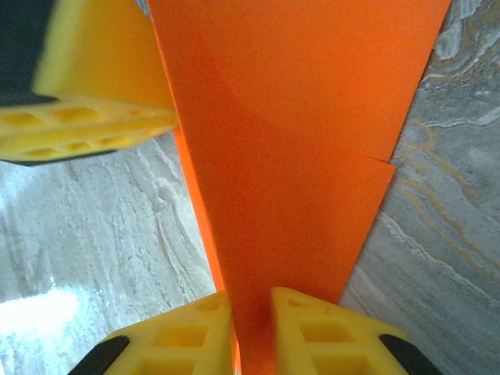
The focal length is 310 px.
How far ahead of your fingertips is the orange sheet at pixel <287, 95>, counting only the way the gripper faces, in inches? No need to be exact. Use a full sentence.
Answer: The approach depth from the fingertips to the orange sheet at pixel <287, 95> is about 1 inch.
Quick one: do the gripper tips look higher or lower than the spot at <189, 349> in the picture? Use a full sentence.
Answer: In the picture, the gripper tips appear higher than the spot at <189, 349>.
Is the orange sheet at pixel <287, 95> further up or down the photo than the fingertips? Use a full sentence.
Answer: In the photo, the orange sheet at pixel <287, 95> appears further up.
